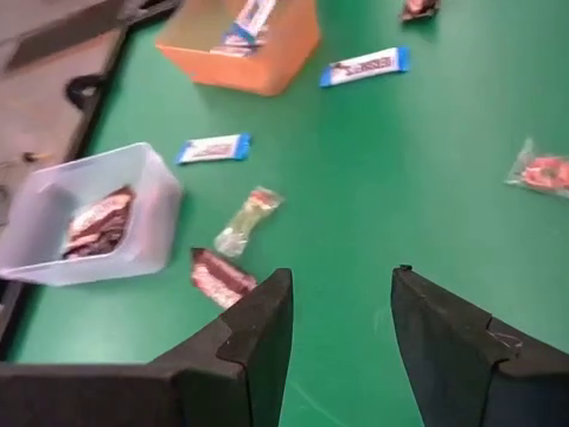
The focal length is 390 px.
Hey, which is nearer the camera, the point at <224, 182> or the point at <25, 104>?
point at <224, 182>
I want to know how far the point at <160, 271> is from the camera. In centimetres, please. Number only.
39.9
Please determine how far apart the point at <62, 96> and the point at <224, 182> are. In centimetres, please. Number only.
271.0
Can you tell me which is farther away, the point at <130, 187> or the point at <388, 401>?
point at <130, 187>
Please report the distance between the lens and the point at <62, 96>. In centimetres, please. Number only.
262.0
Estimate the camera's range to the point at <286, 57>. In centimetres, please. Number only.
42.9
